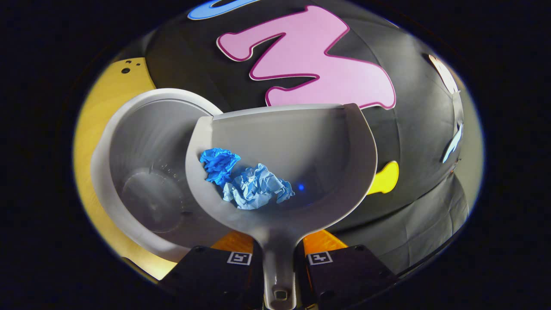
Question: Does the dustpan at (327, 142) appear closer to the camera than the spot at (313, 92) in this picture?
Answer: yes

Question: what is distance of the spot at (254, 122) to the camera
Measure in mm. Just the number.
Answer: 151

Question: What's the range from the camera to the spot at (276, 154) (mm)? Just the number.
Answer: 149

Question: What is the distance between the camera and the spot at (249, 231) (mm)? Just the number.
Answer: 99

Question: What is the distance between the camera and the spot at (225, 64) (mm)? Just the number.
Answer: 225

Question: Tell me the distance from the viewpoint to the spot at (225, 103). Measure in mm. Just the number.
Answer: 286

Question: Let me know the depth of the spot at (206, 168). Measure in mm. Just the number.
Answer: 140

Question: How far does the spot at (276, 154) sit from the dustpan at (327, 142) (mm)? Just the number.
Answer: 58

